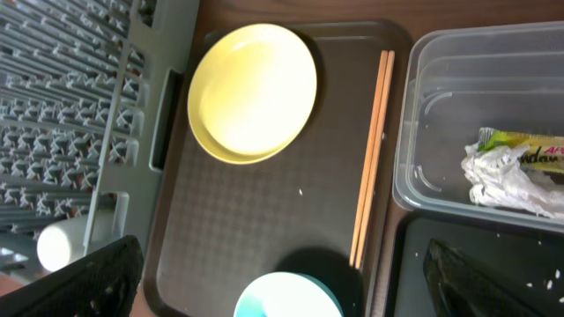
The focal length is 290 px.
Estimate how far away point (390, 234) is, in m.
0.29
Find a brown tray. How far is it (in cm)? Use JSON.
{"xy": [241, 228], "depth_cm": 36.1}
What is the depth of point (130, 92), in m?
0.37
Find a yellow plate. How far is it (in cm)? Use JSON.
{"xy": [251, 96], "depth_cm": 38.4}
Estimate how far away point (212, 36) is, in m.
0.42
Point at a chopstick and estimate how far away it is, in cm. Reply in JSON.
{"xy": [382, 100], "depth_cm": 31.4}
